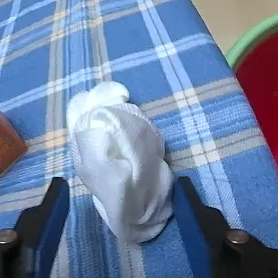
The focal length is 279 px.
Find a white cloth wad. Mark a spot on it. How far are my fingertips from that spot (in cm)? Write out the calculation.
Where the fingertips would meet: pixel (120, 190), depth ~ 12.9 cm
White cloth wad: pixel (122, 157), depth ~ 9.4 cm
Ahead = object depth - fingertip depth = 9.4 - 12.9 = -3.5 cm
Right of the fingertips ~ 0.0 cm
Down from the fingertips ~ -2.2 cm
Distance = sqrt(ahead**2 + right**2 + down**2) = sqrt((-3.5)**2 + 0.0**2 + (-2.2)**2) = 4.1 cm
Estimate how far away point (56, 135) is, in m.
0.176
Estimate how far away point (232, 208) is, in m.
0.117
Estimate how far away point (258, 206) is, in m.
0.112
